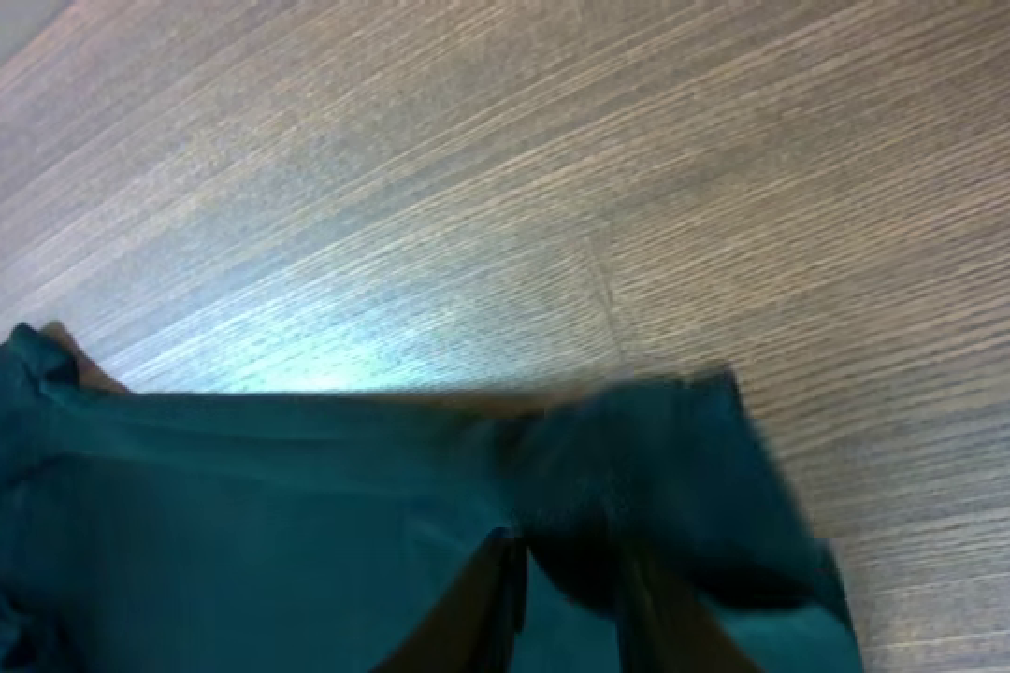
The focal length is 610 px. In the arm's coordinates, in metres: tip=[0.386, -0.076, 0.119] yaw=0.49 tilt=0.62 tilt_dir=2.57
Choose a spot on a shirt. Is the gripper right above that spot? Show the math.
Shirt: pixel (651, 466)
Spot straight below the gripper: (689, 469)
Gap right in the image ≈ -0.013 m
Gap up in the image ≈ 0.000 m
Image right, in the arm's axes = (cos(yaw), sin(yaw)) = (cos(0.49), sin(0.49)) = (0.882, 0.471)
Image up, in the arm's axes = (-sin(yaw), cos(yaw)) = (-0.471, 0.882)
Move = gap right · image right + gap up · image up = -0.013 · (0.882, 0.471) + 0.000 · (-0.471, 0.882) = (-0.011, -0.006) m
Goal = tip + move = (0.386, -0.076) + (-0.011, -0.006) = (0.375, -0.082) m
Length of the move = √((-0.011)² + (-0.006)²) = 0.013 m
Lined up (within 0.02 m)? 0.013 < 0.02, so yes
